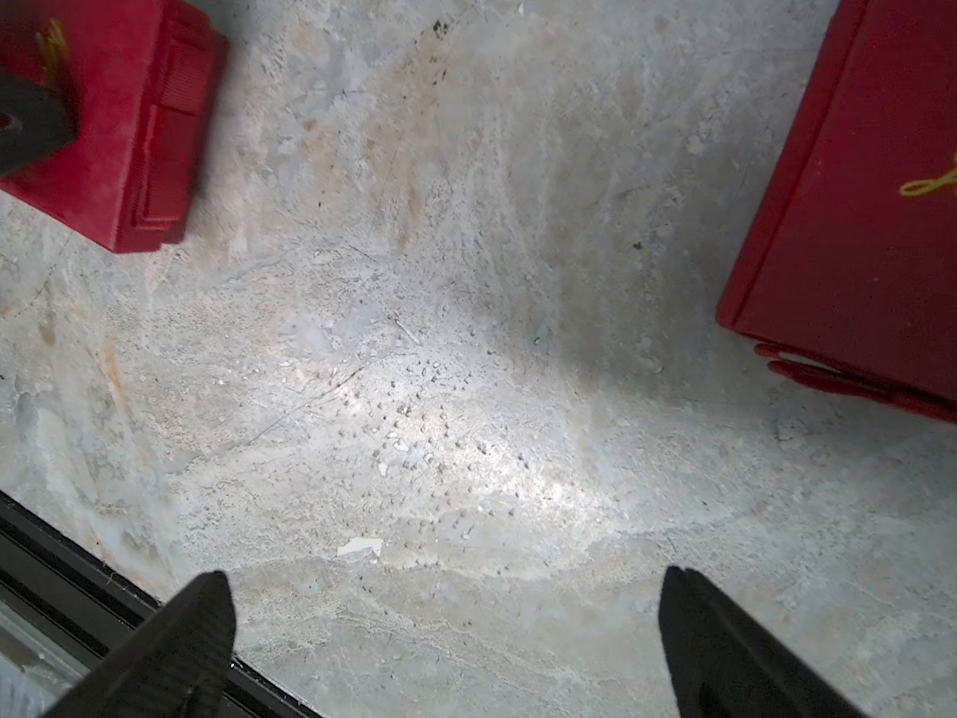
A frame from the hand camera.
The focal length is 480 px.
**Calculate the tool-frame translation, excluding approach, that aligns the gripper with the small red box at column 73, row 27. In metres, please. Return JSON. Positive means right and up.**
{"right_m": -0.128, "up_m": 0.101}

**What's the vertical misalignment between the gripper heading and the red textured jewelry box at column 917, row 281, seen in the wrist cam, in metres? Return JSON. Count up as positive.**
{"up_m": 0.049}

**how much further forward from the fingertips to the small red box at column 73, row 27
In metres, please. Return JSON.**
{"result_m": 0.127}

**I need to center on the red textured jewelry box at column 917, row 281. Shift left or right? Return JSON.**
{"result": "right"}

